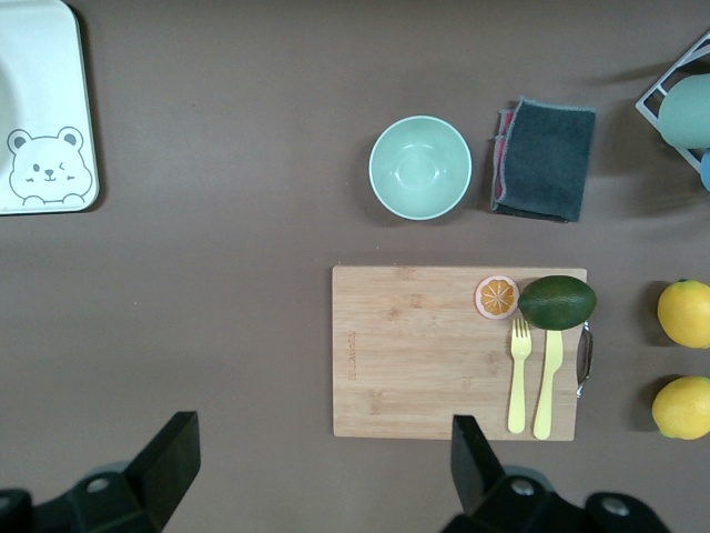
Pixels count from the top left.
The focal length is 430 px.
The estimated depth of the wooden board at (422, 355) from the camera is 573 mm.
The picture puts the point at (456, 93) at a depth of 540 mm.
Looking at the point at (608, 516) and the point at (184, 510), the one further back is the point at (184, 510).
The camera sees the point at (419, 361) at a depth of 574 mm.
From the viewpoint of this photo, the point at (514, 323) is 557 mm away.
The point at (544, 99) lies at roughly 536 mm from the camera.
